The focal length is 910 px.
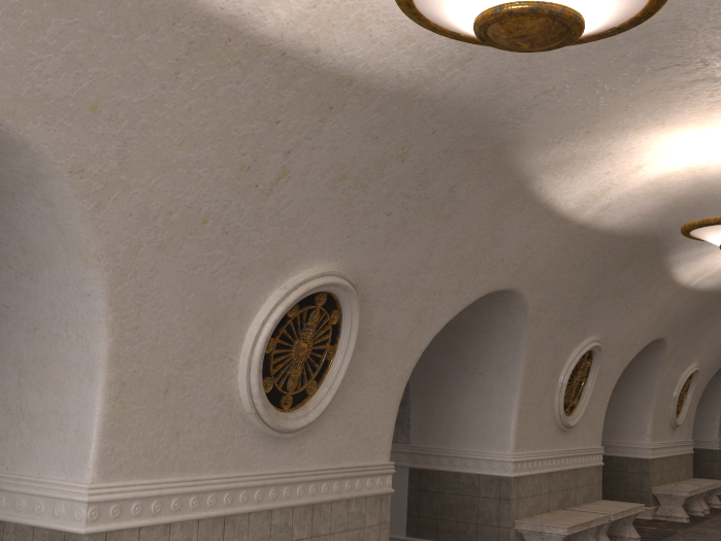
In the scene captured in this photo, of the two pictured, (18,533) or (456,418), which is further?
(456,418)

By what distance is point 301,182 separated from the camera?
5584 mm

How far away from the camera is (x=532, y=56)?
218 inches

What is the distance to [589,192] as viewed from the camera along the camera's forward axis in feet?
26.3

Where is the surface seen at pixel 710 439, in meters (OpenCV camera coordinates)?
(7.79, 3.77, 20.21)

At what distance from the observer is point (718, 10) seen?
5.03m

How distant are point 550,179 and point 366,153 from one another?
2266mm

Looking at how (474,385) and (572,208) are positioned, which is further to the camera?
(474,385)

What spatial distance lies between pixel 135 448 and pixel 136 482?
19 cm

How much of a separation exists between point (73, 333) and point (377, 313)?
265 centimetres

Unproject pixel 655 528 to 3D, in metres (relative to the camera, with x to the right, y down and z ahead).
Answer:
(4.49, 3.92, 13.87)

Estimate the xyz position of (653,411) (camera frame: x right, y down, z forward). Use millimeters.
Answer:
(4881, 2354, 15137)

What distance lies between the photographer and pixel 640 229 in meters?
9.52

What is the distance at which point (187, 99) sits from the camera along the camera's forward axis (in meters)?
4.55

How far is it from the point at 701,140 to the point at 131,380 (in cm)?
496

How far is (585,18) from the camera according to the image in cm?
320

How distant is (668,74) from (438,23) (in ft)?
10.1

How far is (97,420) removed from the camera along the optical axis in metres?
5.05

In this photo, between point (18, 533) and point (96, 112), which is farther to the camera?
point (18, 533)

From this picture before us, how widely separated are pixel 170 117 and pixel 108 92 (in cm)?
41

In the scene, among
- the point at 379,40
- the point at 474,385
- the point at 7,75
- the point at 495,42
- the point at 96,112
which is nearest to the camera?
the point at 495,42

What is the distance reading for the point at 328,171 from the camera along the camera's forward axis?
5678 millimetres

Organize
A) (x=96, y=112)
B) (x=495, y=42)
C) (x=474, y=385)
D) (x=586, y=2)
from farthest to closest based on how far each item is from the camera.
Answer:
1. (x=474, y=385)
2. (x=96, y=112)
3. (x=495, y=42)
4. (x=586, y=2)
